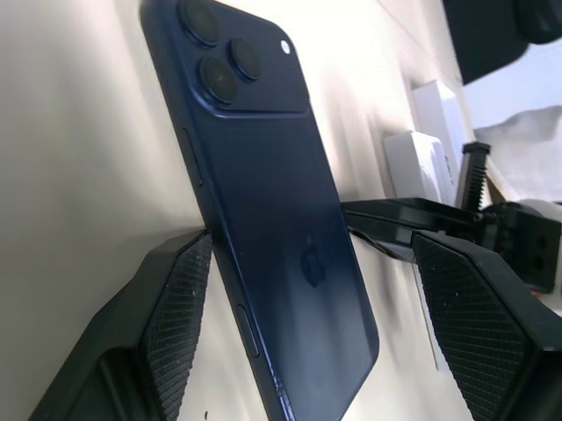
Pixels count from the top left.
| the point at (261, 75) camera depth | 12.3 centimeters |
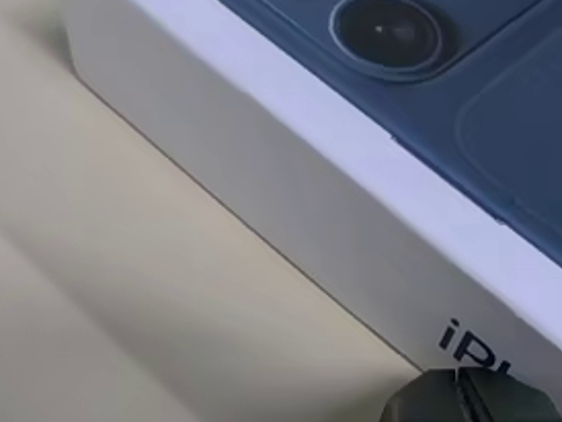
| the point at (228, 275) camera depth | 11.3 centimeters |
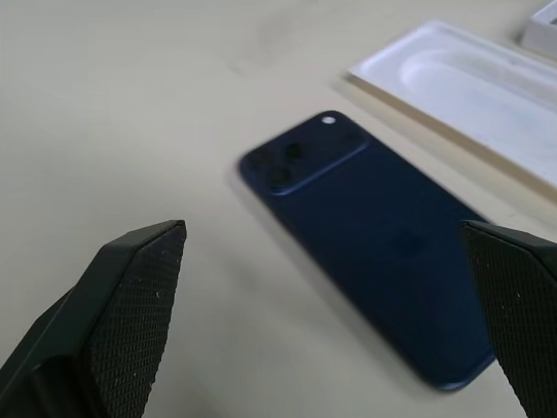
| the point at (452, 41) camera depth | 28.5 centimeters |
